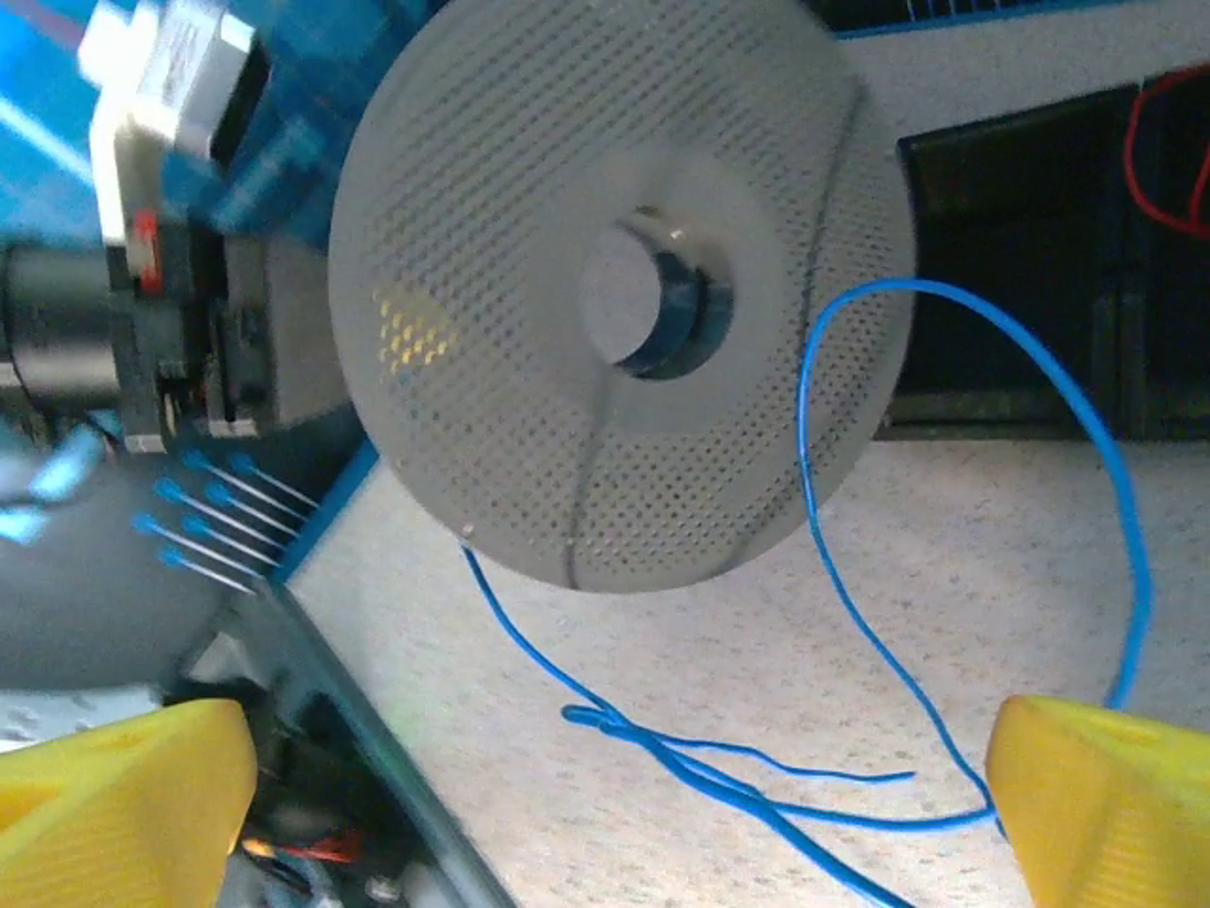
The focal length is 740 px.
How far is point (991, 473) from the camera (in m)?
0.39
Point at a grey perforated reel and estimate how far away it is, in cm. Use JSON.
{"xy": [607, 203], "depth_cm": 22.3}
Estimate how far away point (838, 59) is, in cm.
23.7
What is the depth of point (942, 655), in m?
0.36
